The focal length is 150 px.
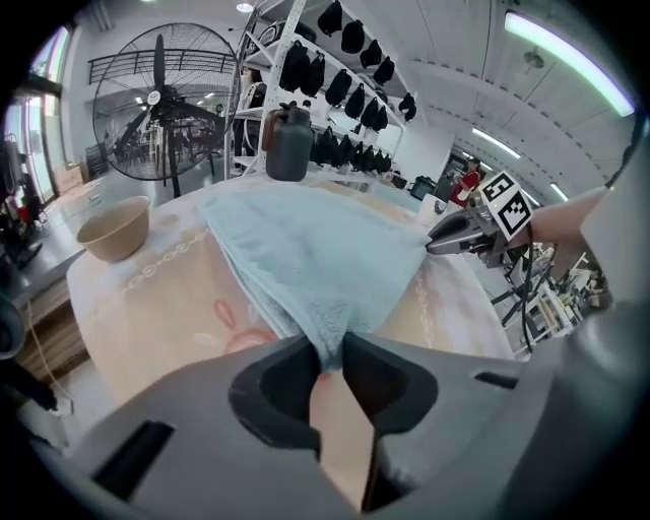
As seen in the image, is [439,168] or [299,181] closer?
[299,181]

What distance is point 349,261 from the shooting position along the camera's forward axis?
0.628 ft

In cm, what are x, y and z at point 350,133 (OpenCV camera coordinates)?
(20.2, -103.8, 107.3)

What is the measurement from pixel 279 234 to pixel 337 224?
3.86 inches

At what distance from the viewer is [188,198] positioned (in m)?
0.247

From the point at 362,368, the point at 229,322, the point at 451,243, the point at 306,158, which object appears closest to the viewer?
the point at 362,368

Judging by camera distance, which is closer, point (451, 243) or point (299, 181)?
point (451, 243)

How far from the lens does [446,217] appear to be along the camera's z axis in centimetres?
27.0

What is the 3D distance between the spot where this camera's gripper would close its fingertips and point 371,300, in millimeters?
62

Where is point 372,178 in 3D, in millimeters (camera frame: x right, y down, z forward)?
(551, -960, 1702)

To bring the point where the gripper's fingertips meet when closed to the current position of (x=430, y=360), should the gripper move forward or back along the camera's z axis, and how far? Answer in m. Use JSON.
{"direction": "back", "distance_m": 0.054}

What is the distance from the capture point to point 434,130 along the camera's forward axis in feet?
11.437

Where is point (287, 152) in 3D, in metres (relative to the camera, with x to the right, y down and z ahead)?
(-0.112, -0.300, 0.384)

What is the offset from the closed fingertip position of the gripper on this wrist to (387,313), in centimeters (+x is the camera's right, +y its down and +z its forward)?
(5.9, 0.8, 4.6)

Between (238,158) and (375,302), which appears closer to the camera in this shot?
(375,302)

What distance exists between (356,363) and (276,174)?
0.494 metres

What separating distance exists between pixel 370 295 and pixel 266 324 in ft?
0.357

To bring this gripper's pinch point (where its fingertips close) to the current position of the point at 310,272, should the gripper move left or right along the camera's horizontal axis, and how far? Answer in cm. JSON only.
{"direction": "left", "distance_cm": 2.6}

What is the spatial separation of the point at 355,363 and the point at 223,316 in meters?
0.113

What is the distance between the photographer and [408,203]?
4.822ft

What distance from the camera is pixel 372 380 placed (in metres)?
0.070

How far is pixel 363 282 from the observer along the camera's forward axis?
17.0cm

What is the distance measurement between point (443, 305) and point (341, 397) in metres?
0.194

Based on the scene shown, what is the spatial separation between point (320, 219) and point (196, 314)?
20.9 centimetres

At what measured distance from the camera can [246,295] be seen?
14.2cm

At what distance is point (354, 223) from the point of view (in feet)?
0.883

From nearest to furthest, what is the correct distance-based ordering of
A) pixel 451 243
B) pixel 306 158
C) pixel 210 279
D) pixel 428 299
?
pixel 210 279 < pixel 428 299 < pixel 451 243 < pixel 306 158
